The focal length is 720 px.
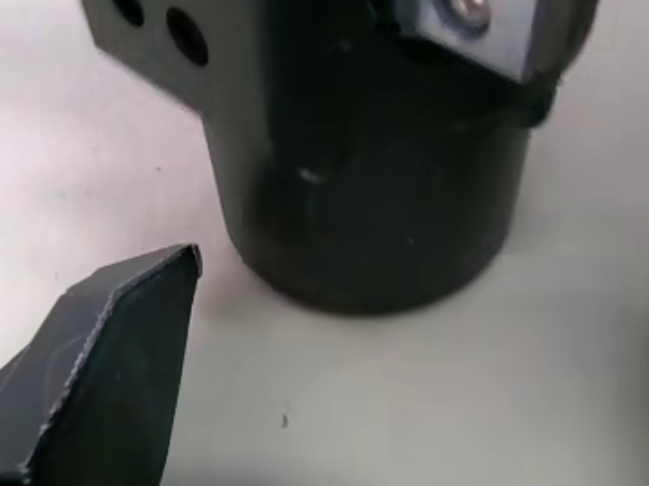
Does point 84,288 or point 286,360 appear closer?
point 84,288

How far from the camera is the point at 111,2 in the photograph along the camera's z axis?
78 millimetres

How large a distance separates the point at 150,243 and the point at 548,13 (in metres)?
0.08

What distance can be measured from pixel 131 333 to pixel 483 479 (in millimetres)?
48

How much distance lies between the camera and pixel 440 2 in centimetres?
6.2

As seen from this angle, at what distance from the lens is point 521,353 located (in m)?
0.10

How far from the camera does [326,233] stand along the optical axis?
0.310 ft

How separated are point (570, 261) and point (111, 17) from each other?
73mm

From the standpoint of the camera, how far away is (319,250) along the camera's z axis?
9.8 centimetres

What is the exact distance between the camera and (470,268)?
0.347ft

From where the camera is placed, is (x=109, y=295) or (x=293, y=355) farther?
(x=293, y=355)

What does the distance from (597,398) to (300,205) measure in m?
0.05

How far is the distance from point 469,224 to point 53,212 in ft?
0.22

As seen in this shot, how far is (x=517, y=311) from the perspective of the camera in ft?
0.34

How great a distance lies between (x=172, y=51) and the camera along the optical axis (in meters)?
0.07

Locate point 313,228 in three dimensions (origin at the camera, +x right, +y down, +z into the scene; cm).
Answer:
(-0.1, -0.2, 9.4)

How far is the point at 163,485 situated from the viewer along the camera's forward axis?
91 millimetres

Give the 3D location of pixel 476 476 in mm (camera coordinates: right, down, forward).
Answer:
(20, 30, 91)

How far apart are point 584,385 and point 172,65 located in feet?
0.22

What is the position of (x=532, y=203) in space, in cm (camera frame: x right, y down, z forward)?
(3.4, -0.6, 11.3)

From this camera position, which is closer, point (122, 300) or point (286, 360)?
point (122, 300)
